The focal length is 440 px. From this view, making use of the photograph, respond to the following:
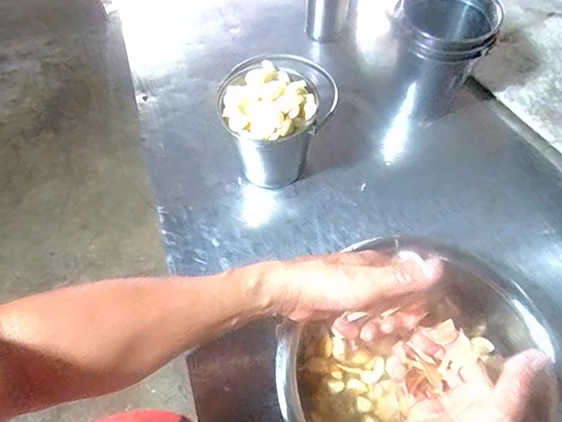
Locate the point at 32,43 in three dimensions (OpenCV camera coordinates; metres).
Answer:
(-0.984, -0.663, 1.720)

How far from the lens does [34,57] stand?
5.638ft

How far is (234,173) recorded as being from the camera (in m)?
0.67

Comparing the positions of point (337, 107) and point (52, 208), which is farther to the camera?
point (52, 208)

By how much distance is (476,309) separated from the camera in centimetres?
51.9

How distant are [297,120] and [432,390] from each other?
1.123ft

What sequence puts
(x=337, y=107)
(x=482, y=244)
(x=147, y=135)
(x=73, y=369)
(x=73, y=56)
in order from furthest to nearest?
1. (x=73, y=56)
2. (x=337, y=107)
3. (x=147, y=135)
4. (x=482, y=244)
5. (x=73, y=369)

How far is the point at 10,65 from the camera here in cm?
169.5

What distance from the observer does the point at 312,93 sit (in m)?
0.59

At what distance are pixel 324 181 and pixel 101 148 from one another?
1.19 m

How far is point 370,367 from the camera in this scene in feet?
1.62

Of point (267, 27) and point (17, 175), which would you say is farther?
point (17, 175)

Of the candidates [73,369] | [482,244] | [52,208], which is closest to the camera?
[73,369]

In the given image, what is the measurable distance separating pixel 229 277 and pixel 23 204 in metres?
1.39

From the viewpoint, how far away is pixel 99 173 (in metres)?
1.53

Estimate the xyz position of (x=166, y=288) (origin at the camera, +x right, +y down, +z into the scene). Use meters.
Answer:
(-0.093, 0.063, 0.351)

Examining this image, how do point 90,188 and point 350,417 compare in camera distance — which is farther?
point 90,188

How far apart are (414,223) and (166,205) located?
0.37 m

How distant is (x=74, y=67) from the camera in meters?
1.71

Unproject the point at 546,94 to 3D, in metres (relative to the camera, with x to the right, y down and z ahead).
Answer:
(0.444, -0.194, 0.726)

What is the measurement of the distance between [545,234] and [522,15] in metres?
0.44

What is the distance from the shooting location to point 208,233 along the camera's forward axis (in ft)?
2.08

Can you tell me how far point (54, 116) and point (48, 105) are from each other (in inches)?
2.02
